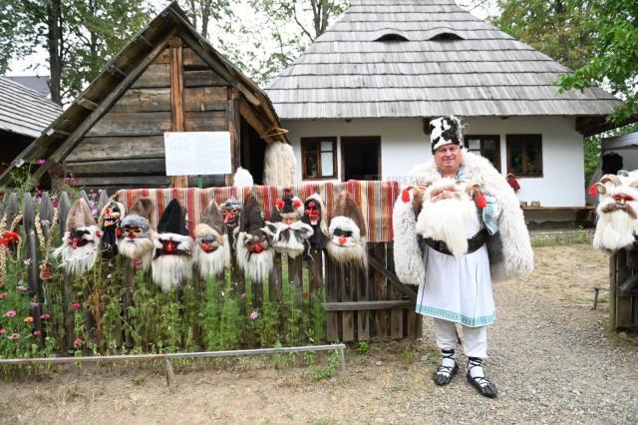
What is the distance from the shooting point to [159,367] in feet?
10.6

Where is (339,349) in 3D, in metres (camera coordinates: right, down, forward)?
(0.16, 1.07, 3.09)

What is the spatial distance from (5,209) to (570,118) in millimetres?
12034

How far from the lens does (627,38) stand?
241 inches

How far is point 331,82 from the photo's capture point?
1042 cm

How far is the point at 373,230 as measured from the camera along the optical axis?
10.9 ft

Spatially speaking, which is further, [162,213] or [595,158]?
[595,158]

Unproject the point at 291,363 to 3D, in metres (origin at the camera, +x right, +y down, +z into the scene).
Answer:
(-0.23, 1.24, 3.24)

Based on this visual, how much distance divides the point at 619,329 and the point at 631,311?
0.23 metres

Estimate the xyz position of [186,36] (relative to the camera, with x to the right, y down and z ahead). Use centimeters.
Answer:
(-171, -227, 510)

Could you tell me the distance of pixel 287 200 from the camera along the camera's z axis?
3.14 meters

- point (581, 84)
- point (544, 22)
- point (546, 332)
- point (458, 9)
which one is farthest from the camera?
point (544, 22)

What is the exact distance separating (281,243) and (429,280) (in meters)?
1.15

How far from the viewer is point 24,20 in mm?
16703

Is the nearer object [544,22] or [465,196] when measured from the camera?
[465,196]

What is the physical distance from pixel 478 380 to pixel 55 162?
5409 mm

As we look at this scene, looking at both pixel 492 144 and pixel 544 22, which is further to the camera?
pixel 544 22

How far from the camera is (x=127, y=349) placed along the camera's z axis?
3314 millimetres

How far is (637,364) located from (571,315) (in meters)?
1.41

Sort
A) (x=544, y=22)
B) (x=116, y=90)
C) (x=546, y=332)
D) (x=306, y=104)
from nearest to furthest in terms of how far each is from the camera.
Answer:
(x=546, y=332)
(x=116, y=90)
(x=306, y=104)
(x=544, y=22)

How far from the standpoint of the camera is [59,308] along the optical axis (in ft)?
10.7

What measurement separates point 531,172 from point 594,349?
8158mm

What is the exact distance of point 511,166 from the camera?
10750 millimetres
